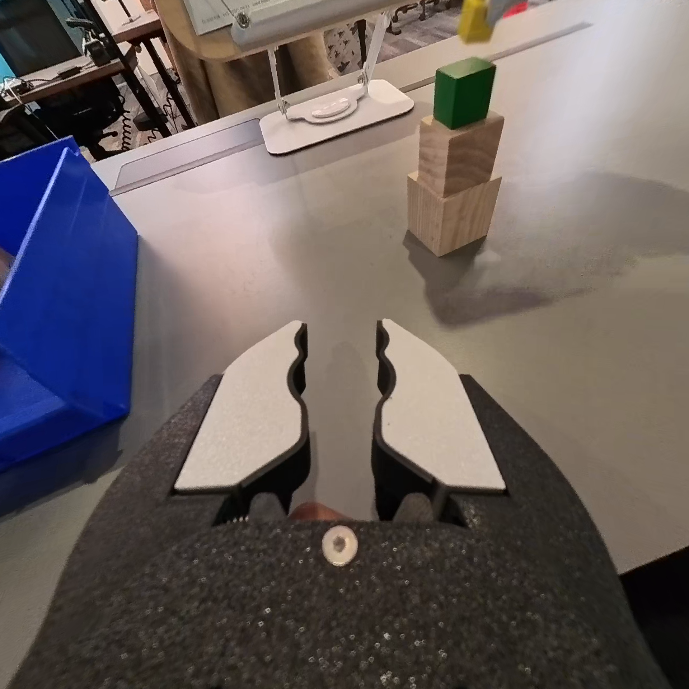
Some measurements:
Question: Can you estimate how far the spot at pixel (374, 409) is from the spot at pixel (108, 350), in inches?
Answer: Approx. 8.1 in.

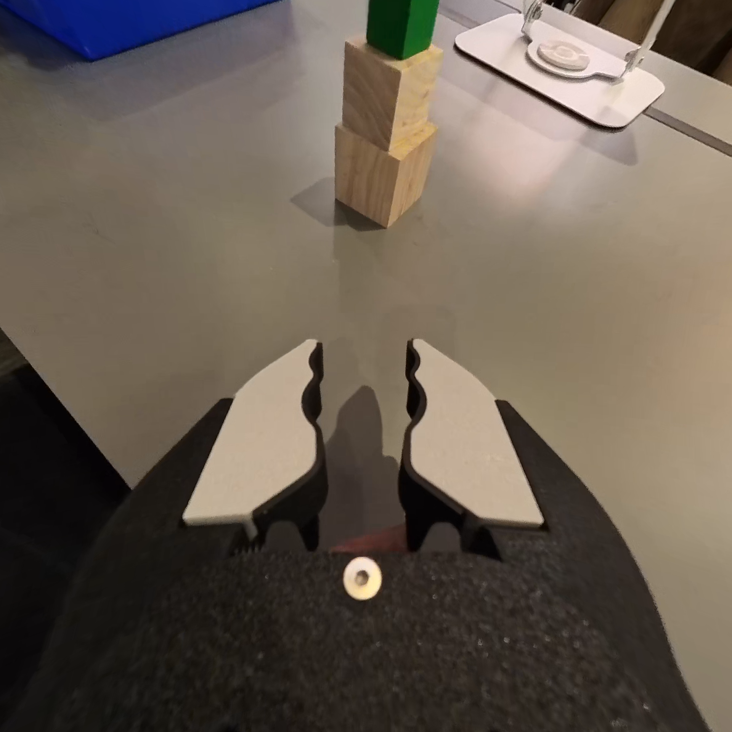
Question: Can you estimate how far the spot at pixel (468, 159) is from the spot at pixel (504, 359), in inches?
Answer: Approx. 8.0 in.

